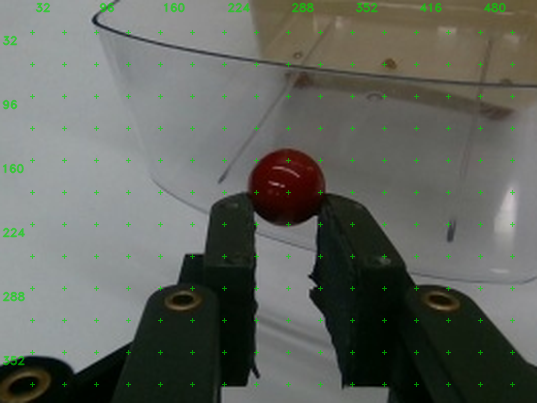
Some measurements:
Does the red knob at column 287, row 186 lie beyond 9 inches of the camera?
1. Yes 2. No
2.
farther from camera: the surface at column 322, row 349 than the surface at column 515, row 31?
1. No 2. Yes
1.
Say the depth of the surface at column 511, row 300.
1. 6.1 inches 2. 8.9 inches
1.
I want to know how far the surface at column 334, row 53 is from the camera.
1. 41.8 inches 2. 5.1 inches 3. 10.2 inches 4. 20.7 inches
3.
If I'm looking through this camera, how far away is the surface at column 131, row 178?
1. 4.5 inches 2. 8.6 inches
2.
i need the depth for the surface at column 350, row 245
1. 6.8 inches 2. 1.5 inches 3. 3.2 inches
3.
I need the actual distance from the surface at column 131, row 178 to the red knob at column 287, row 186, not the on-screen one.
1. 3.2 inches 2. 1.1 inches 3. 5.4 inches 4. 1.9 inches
3.
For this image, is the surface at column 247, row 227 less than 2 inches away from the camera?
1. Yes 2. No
2.
